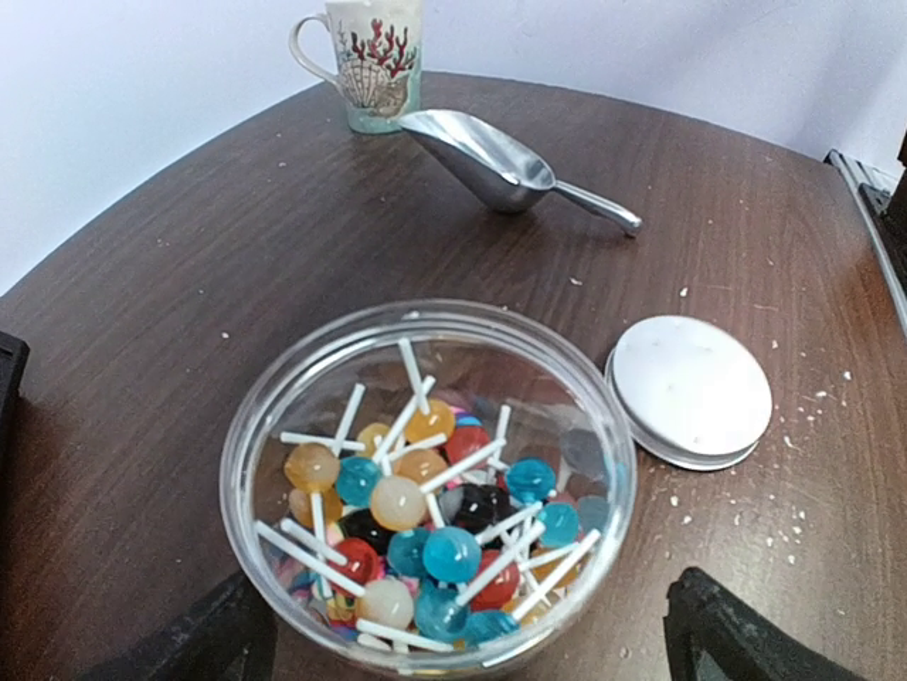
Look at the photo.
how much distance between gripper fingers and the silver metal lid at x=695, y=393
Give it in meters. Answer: About 0.157 meters.
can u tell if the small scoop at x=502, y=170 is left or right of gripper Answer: Looks like right.
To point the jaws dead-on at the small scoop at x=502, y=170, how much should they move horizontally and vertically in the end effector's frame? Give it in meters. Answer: Move 0.019 meters right and 0.074 meters up.
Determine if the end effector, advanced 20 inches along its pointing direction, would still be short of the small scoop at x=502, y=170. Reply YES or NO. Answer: NO
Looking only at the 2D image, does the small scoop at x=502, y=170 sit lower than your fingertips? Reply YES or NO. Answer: NO.
